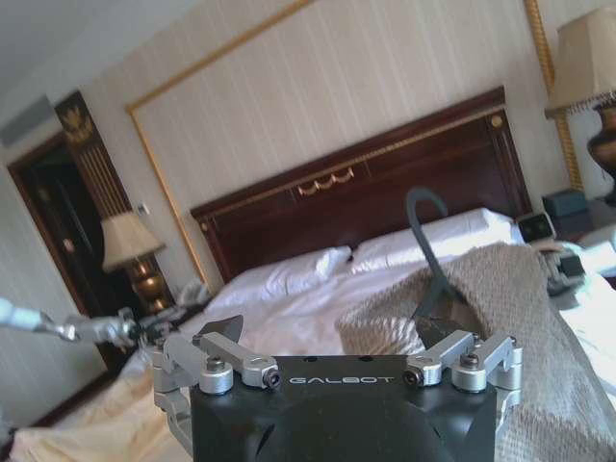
<question>Can you tell how far the surface at (595, 93) is from the camera? Give it in m.</question>
<answer>1.33 meters.</answer>
<question>how far away is the surface at (258, 202) from the camera in this shot
Give it in m.</question>
<answer>2.35 meters.</answer>
<question>Judge whether the surface at (357, 172) lies more than 1 meter away from the camera. Yes or no?</question>
<answer>Yes.</answer>
<question>Range to the surface at (203, 239)? Give it in m.</question>
<answer>2.66 meters.</answer>
<question>Which would the camera see as farther away: the surface at (168, 309) or the surface at (594, 57)?</question>
<answer>The surface at (168, 309).</answer>
<question>Find the depth of the surface at (470, 202). Give it in m.</question>
<answer>1.91 meters.</answer>
